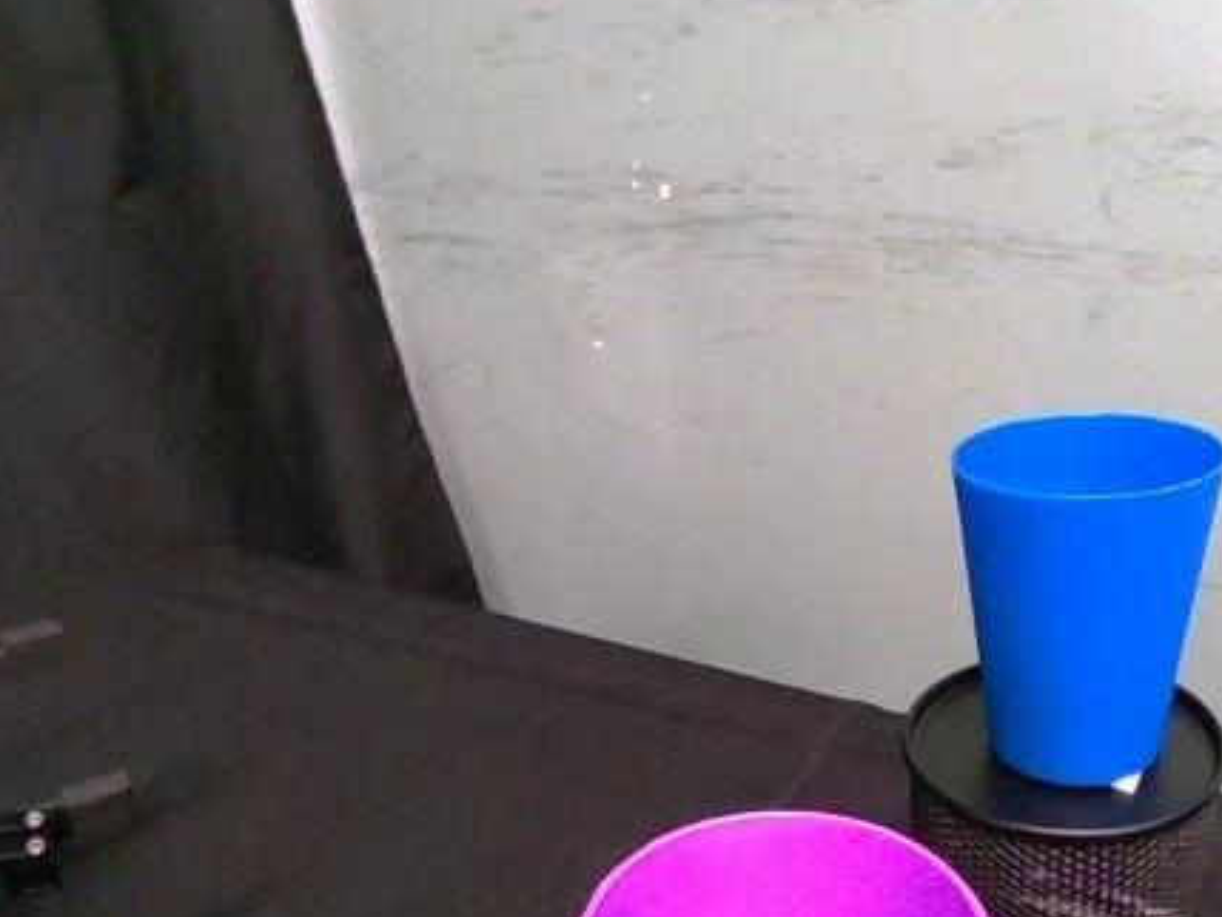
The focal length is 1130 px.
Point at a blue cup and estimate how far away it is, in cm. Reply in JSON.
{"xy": [1083, 508], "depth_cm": 24.4}
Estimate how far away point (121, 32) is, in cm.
74.7
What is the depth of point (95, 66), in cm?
74.0
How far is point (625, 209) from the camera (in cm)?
80.5
